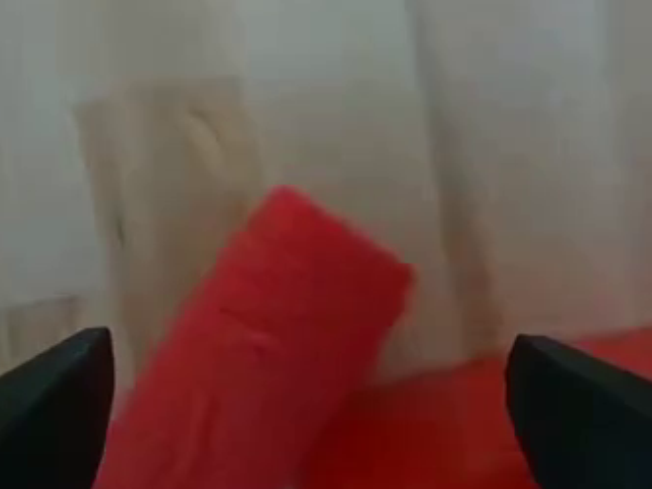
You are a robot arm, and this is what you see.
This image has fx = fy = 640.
Camera-to-pixel (332, 185) range? Reply in plain English. Answer: Looks like 6.3 in.
Guess how far pixel (108, 207) is from the lens. Reply in plain English. Answer: Approximately 6.2 in.
Give me the range from the camera to pixel (226, 224). Reply in plain English. Answer: About 6.3 in.
